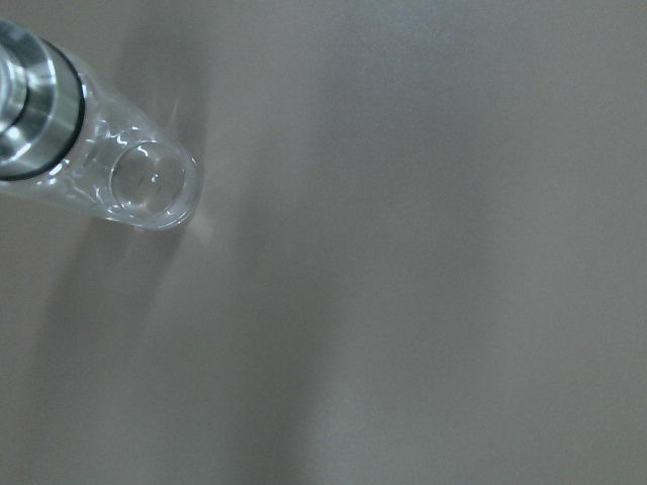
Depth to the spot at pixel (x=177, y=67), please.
32.0 cm or so.
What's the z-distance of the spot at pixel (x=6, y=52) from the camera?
Roughly 14.8 cm from the viewpoint.
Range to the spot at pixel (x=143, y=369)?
Its depth is about 31.3 cm.
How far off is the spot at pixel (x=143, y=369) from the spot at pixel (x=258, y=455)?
~9.6 cm
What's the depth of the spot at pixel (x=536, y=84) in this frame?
32.1 cm.
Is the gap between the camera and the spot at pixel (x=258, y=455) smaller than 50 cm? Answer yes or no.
yes
